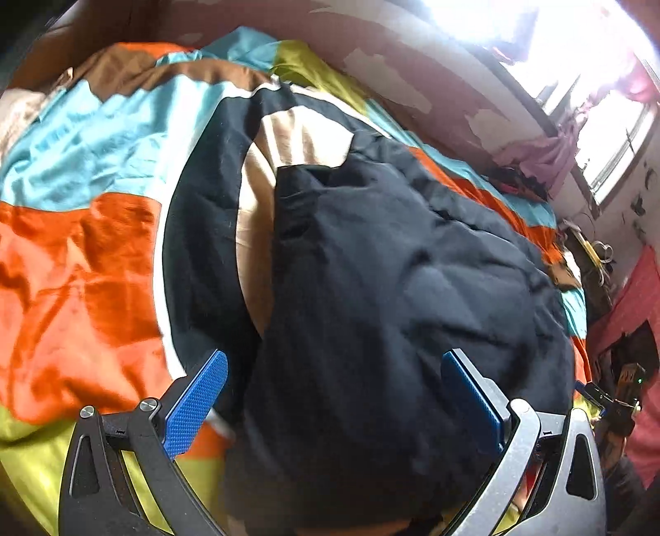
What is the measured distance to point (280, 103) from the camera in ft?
0.91

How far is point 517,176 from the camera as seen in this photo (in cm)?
79.8

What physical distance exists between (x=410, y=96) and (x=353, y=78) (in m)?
0.24

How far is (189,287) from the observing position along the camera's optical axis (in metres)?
0.18

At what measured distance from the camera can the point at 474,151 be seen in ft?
2.86

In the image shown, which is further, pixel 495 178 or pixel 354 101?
pixel 495 178

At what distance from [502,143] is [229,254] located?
1.19 meters

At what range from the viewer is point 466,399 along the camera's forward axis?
80mm

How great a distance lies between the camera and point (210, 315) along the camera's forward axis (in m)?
0.18

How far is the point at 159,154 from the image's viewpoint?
0.627ft

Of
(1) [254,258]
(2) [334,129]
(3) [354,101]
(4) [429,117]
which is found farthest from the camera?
(4) [429,117]

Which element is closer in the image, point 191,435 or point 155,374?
point 191,435

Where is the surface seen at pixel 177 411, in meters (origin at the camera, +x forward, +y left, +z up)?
(0.063, 0.050, -0.044)

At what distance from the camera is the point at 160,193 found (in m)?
0.19

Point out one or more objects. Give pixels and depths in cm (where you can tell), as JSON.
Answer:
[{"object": "peeling pink wall", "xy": [433, 83], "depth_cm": 68.9}, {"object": "large dark navy garment", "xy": [392, 289]}, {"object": "bright window", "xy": [611, 124]}]

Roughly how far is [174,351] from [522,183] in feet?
3.96

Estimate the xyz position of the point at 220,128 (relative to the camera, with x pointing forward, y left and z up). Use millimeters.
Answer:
(232, 126, 170)

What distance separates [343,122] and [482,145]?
2.910ft
